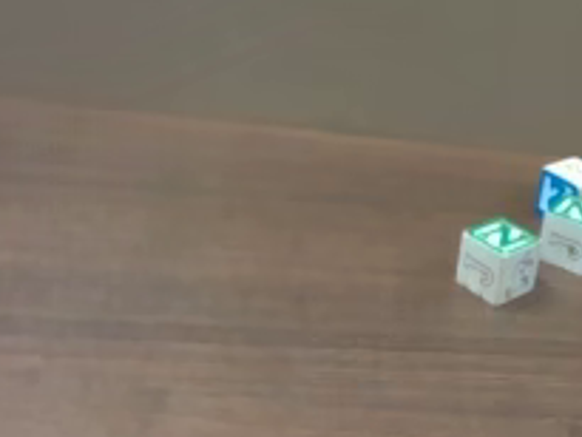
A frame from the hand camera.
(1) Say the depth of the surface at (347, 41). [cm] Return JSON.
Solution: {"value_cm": 60.2}
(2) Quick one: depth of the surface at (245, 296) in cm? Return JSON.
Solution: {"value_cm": 45.0}
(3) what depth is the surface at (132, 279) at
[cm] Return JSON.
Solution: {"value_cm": 46.1}
